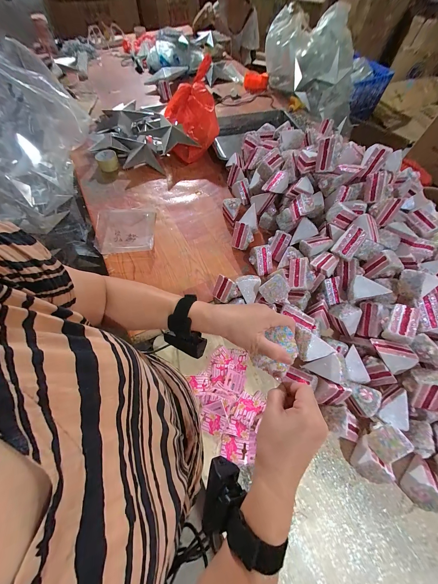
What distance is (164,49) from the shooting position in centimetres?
126.4

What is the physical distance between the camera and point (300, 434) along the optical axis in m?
0.23

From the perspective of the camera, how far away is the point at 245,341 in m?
0.30

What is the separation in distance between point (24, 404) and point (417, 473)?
2.307ft

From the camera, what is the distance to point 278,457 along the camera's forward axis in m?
0.23

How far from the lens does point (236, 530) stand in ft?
0.71

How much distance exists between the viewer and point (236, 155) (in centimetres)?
84.0

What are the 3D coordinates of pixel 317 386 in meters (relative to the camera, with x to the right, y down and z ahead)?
(0.226, 0.218, 0.495)

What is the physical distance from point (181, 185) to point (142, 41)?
4.905 ft

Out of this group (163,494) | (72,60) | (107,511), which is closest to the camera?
(107,511)

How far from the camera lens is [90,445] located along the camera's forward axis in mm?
165

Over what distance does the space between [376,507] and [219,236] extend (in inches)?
30.68

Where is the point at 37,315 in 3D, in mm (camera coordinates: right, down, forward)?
(-141, 19, 167)

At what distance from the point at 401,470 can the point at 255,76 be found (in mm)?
1792

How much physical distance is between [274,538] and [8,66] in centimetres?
142.2

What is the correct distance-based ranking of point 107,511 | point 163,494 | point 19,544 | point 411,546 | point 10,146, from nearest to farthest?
point 19,544 → point 107,511 → point 163,494 → point 411,546 → point 10,146

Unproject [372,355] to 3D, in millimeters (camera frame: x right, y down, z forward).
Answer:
(382, 159, 535)

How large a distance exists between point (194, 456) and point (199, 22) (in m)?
2.44

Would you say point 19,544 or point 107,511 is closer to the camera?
point 19,544

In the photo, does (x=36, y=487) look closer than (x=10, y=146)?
Yes

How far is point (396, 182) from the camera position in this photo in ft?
2.16

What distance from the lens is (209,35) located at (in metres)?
1.33

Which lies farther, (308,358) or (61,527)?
(308,358)
